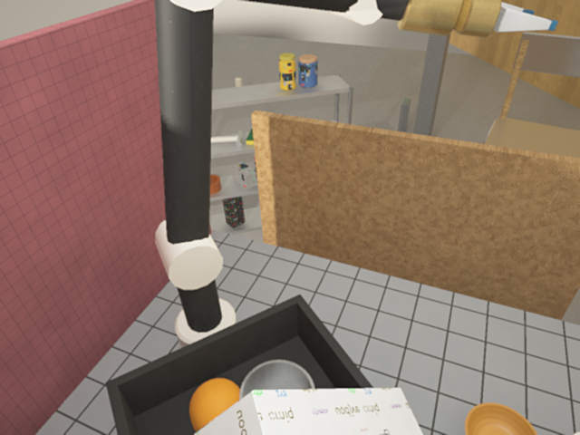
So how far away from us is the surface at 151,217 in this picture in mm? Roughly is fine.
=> 656 mm.
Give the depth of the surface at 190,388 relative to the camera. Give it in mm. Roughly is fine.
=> Close to 549 mm.
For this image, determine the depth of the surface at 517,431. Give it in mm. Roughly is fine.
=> The depth is 487 mm.
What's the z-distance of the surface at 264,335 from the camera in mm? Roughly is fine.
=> Around 568 mm.
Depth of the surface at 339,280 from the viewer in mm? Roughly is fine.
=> About 698 mm from the camera.
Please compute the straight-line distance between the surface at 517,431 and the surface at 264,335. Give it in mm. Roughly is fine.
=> It's about 323 mm.
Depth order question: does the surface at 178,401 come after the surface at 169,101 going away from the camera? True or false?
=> True
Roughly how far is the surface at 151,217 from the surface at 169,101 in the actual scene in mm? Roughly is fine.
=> The distance is about 302 mm.
